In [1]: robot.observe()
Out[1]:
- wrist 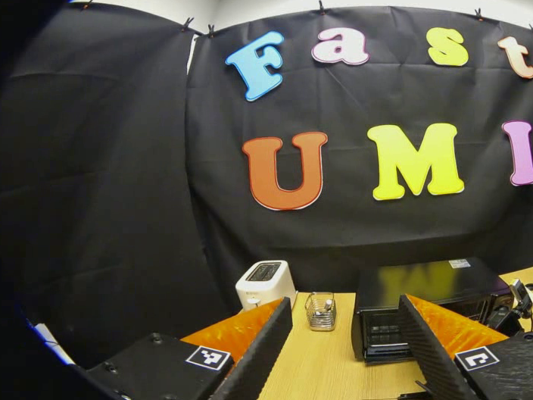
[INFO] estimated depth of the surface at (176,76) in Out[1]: 30.1 inches
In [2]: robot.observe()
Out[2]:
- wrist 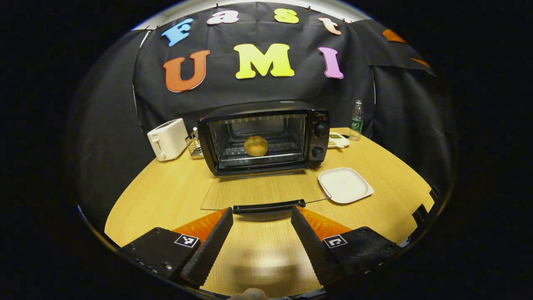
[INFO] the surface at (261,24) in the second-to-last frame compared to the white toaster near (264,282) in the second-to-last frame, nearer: the white toaster near (264,282) in the second-to-last frame
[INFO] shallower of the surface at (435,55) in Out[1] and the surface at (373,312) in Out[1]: the surface at (373,312) in Out[1]
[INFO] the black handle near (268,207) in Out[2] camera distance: 8.5 inches
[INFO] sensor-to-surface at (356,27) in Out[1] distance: 25.2 inches
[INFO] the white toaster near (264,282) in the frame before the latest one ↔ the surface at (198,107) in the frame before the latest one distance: 28.5 inches
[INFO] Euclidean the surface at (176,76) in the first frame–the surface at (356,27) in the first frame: 27.8 inches
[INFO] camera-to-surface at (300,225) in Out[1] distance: 30.7 inches
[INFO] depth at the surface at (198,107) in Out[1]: 33.2 inches
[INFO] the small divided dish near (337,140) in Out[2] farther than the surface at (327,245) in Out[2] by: 16.6 inches
